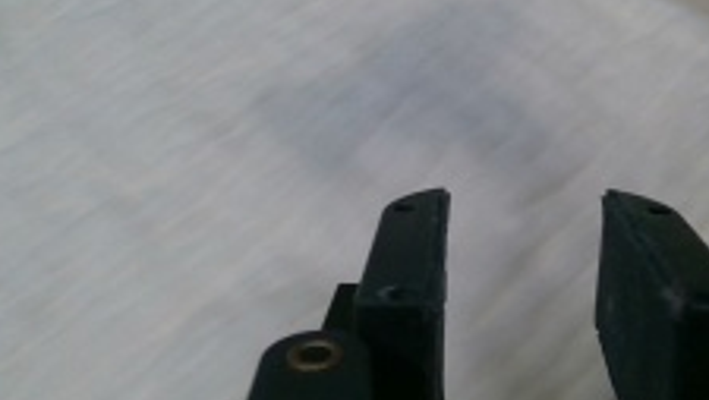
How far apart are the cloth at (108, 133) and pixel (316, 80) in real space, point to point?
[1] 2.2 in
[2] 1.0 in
[1]
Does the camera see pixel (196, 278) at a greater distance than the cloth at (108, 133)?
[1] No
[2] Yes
[1]
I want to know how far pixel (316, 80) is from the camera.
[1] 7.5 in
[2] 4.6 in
[1]
